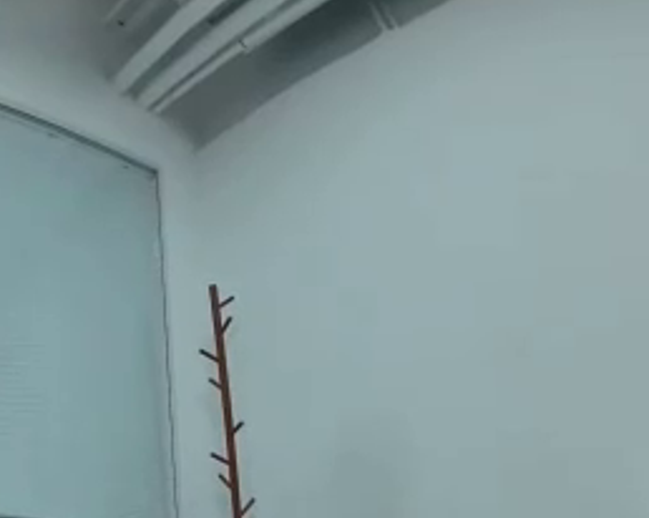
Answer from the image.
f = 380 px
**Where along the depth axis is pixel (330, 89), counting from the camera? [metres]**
about 1.644 metres

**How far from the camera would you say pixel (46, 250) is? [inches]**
about 39.9 inches

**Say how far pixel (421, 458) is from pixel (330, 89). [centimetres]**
about 141.1 centimetres

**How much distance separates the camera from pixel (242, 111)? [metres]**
about 1.852 metres

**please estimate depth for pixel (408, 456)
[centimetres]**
about 112.9 centimetres

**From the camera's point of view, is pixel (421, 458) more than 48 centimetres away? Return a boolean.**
true

